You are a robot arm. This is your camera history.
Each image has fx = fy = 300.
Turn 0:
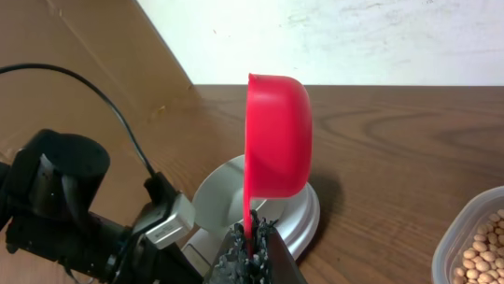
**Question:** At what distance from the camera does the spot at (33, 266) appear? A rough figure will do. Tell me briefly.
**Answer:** The spot at (33, 266) sits about 26 inches away.

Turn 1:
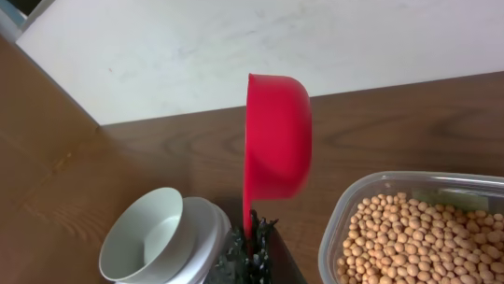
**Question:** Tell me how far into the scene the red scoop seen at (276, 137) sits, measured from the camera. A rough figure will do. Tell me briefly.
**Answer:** I'd say 4 inches.

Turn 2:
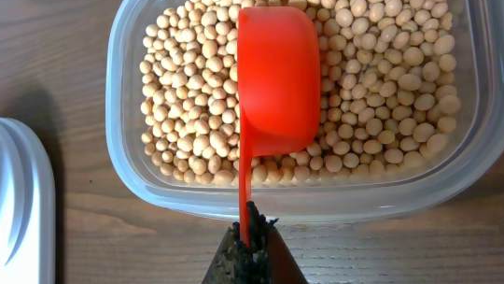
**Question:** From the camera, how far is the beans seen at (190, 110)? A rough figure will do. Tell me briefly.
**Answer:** Looks like 6 inches.

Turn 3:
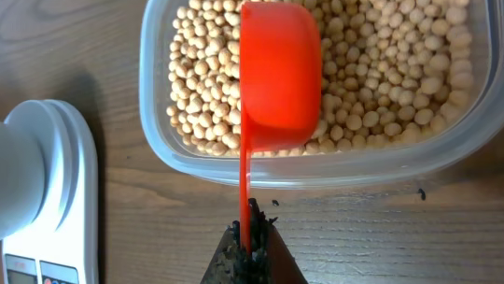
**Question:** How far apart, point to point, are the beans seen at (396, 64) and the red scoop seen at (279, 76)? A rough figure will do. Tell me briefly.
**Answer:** About 3 inches.

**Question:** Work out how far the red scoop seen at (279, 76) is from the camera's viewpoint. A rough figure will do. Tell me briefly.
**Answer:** The depth is 4 inches.

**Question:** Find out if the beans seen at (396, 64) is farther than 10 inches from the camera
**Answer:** no

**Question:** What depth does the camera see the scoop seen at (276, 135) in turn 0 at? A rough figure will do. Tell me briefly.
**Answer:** 4 inches or so.

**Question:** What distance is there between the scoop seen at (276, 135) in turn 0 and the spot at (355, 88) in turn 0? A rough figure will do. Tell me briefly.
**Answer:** ~20 inches

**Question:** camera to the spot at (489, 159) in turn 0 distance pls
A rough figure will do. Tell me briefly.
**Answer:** The depth is 13 inches.

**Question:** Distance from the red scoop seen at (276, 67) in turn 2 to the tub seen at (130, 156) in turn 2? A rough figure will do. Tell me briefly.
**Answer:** Close to 3 inches.

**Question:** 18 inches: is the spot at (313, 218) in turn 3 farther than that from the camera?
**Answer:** no

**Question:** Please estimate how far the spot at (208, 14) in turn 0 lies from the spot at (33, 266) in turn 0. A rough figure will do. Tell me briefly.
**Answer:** I'd say 28 inches.

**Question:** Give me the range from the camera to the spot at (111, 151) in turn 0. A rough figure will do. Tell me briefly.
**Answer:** About 40 inches.

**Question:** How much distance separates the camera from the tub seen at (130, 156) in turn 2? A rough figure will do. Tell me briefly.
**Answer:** Roughly 6 inches from the viewpoint.

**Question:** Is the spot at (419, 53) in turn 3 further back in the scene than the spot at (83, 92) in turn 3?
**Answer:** no

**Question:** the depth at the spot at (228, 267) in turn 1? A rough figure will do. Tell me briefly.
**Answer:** The spot at (228, 267) in turn 1 sits about 3 inches away.

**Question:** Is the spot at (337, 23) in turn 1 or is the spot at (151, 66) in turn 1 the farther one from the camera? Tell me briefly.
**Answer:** I'd go with the spot at (151, 66) in turn 1.

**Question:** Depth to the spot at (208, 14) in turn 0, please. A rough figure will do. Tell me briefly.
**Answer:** The camera is 30 inches from the spot at (208, 14) in turn 0.

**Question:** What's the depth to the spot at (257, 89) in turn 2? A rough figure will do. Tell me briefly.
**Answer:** Looks like 4 inches.

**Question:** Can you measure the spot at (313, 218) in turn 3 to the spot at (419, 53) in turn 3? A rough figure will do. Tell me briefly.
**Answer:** Close to 4 inches.

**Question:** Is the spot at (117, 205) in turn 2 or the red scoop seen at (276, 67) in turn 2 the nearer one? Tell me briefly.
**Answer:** The red scoop seen at (276, 67) in turn 2 is nearer the lens.

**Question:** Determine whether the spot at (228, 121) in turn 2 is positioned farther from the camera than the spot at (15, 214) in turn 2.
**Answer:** no

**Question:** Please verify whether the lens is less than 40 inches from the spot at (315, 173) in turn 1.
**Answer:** yes

